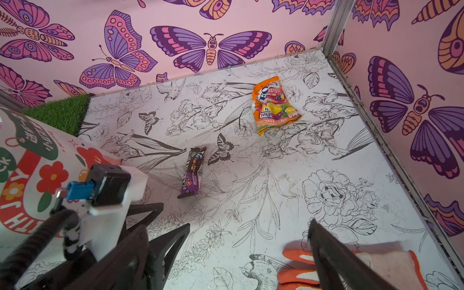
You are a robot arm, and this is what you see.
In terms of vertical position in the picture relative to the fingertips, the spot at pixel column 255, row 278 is further down.
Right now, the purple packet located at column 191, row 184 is 29 cm from the gripper tips.
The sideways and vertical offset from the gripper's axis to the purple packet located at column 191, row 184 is 9 cm left and 16 cm down.
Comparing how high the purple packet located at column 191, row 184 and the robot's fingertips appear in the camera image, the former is higher.
